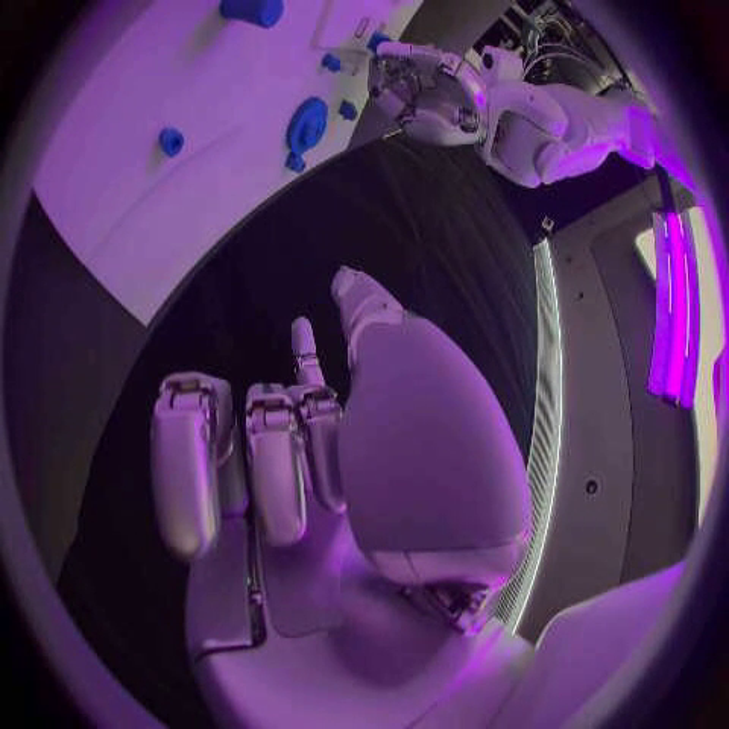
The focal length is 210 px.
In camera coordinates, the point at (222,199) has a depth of 15.8 cm.
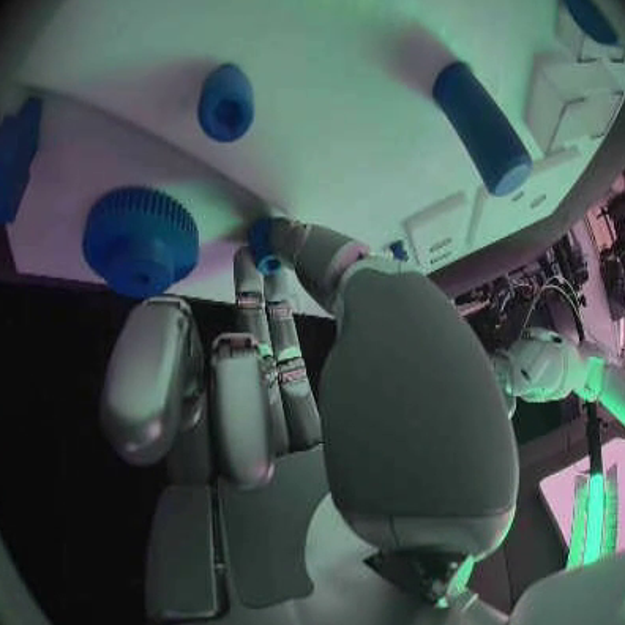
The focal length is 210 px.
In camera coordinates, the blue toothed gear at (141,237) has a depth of 7.5 cm.
